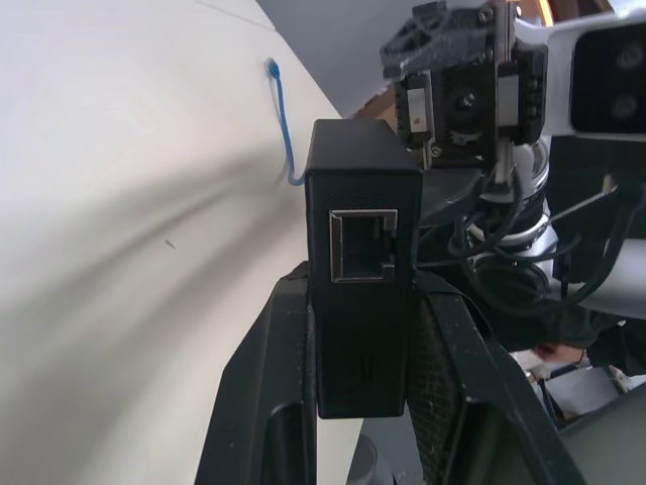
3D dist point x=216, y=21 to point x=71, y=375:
0.420 metres
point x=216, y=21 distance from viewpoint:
0.442 metres
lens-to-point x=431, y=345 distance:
0.072 metres
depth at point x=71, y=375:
0.149 metres
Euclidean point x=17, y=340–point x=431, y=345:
0.148 metres
